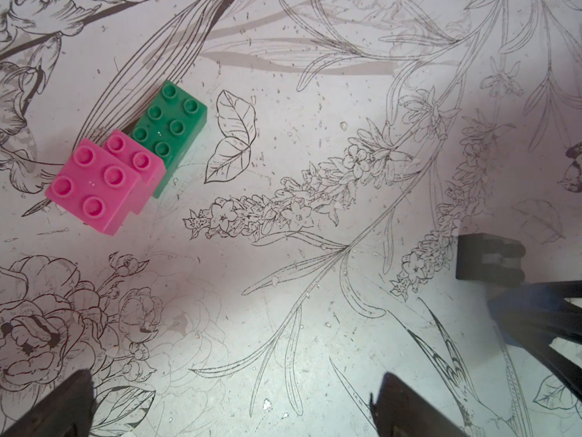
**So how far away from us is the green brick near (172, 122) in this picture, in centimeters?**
Roughly 16.9cm from the viewpoint.

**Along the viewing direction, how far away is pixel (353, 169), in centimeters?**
I'd estimate 22.9cm.

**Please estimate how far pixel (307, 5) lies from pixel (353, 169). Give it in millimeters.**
128mm or so.

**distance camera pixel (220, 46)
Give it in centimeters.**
21.0cm or so.

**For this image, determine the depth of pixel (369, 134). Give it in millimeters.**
Depth: 237mm.

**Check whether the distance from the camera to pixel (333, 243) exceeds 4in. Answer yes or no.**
yes

